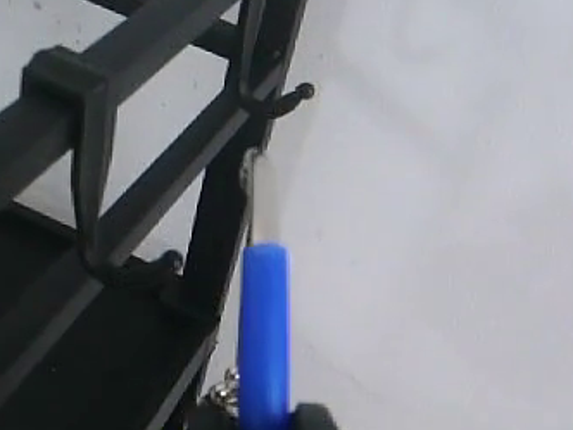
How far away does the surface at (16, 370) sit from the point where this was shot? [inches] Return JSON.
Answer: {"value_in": 7.4}
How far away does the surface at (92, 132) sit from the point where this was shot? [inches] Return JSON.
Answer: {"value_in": 6.7}
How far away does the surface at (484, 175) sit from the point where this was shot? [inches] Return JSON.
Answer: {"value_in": 13.6}
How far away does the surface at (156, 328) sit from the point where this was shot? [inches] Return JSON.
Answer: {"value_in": 15.6}
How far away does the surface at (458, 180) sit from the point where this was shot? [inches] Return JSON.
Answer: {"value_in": 13.8}
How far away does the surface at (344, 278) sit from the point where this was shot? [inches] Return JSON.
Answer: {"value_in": 15.9}
